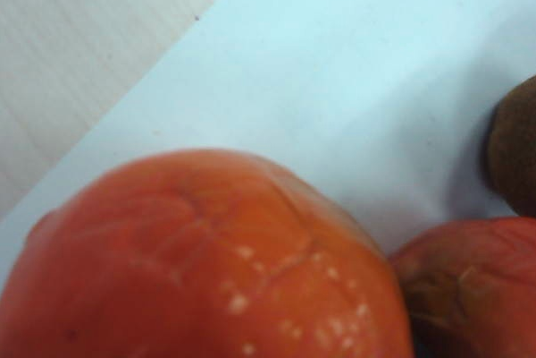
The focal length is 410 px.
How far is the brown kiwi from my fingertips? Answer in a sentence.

Right now, the brown kiwi is 10.7 centimetres from the gripper tips.

